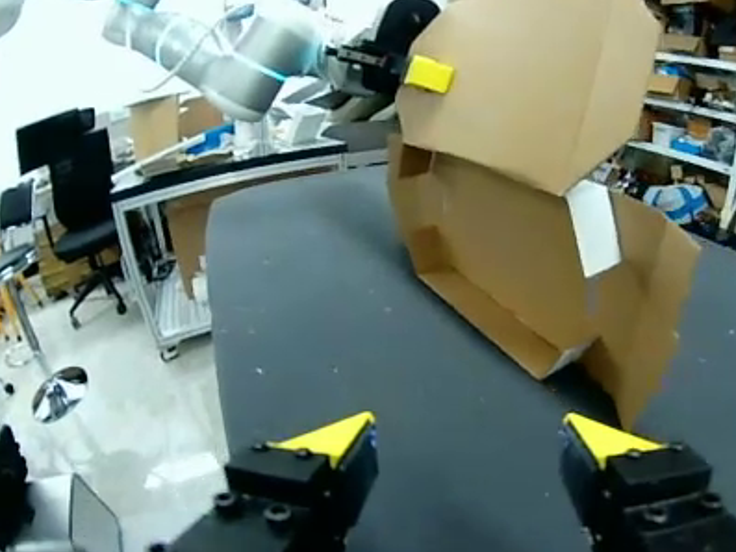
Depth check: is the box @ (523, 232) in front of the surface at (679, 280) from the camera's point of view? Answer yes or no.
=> no
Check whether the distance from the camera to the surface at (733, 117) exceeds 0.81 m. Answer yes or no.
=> yes
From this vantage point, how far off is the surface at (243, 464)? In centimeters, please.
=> 8 cm
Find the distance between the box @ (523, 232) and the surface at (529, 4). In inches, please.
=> 7 in
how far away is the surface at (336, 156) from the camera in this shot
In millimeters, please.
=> 1505 mm
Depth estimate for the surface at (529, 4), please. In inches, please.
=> 8 in
